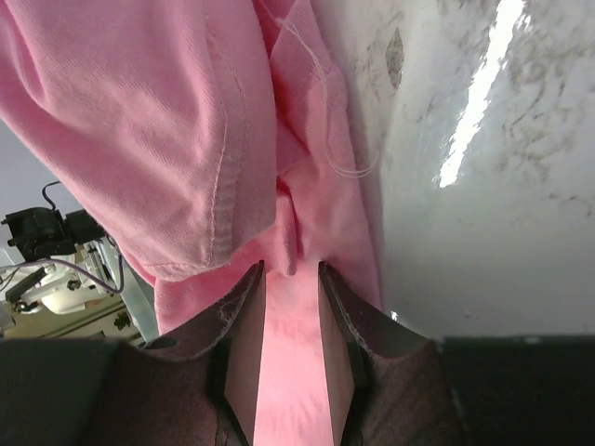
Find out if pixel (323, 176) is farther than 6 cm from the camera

yes

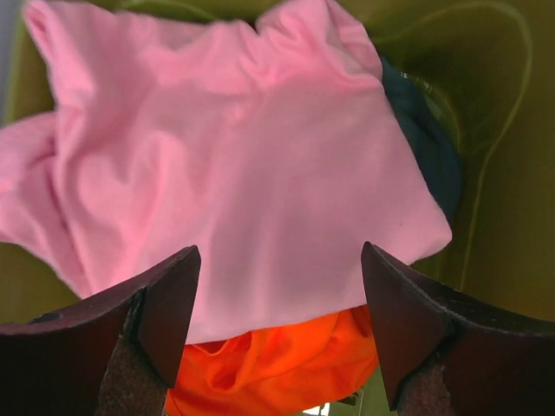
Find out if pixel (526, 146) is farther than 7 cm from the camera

yes

